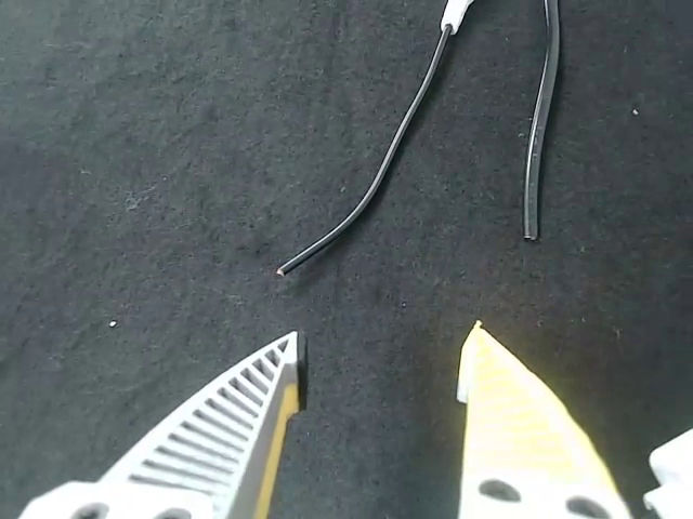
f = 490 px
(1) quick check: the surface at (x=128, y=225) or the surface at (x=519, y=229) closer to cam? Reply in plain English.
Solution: The surface at (x=519, y=229).
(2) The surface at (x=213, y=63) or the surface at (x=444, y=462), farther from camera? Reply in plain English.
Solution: The surface at (x=213, y=63) is farther.
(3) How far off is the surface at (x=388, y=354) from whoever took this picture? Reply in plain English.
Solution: About 17 cm.
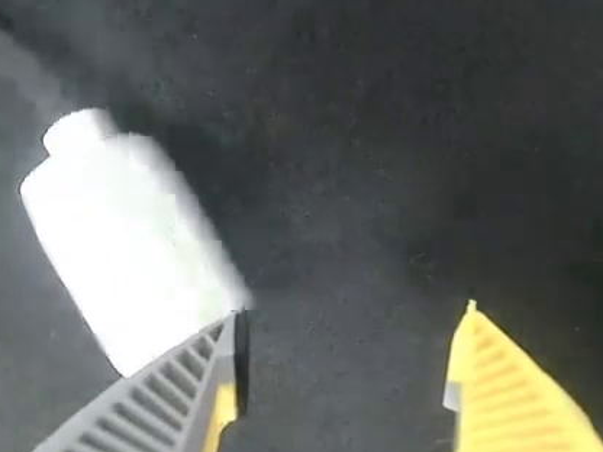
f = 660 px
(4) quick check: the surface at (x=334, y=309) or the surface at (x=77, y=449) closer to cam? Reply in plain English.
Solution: The surface at (x=77, y=449).
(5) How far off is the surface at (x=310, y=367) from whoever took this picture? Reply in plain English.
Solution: About 17 cm.
